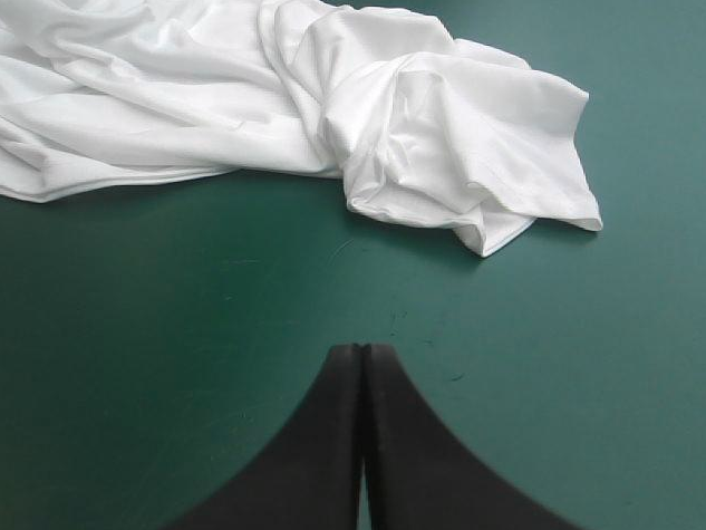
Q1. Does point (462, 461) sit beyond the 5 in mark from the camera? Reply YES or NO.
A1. NO.

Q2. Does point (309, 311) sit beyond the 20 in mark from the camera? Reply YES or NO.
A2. NO.

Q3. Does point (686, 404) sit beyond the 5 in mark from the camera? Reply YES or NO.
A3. YES.

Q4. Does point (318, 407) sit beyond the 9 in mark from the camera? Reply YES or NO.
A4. NO.

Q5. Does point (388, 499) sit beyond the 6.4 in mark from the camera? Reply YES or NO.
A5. NO.

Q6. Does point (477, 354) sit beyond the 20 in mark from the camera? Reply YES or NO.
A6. NO.

